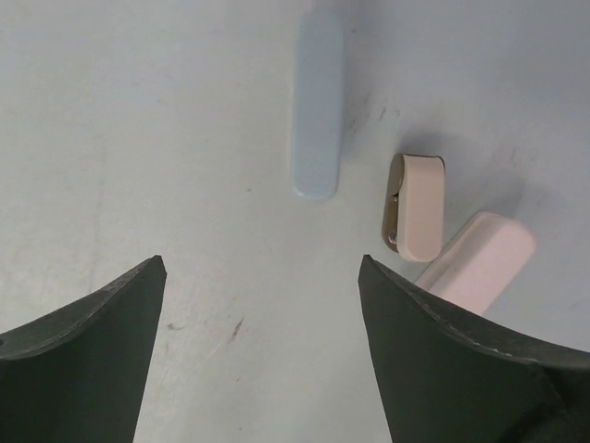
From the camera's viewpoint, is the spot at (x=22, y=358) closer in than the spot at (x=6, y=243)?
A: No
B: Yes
B
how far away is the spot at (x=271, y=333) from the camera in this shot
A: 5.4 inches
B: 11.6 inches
B
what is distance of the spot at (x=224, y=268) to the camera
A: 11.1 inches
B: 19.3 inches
A
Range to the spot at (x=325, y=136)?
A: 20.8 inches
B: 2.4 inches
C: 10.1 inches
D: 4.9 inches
C
